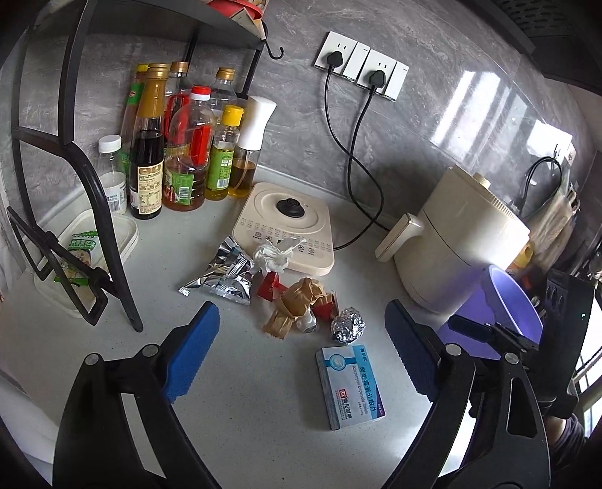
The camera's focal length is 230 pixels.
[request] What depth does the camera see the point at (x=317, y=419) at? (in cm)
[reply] 19.7 cm
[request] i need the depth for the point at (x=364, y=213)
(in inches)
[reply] 20.4 in
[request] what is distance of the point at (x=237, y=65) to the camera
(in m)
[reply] 0.358 m
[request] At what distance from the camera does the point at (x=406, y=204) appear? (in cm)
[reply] 51.3 cm
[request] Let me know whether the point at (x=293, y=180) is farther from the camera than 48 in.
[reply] Nope
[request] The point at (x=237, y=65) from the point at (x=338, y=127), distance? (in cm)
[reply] 24.9 cm
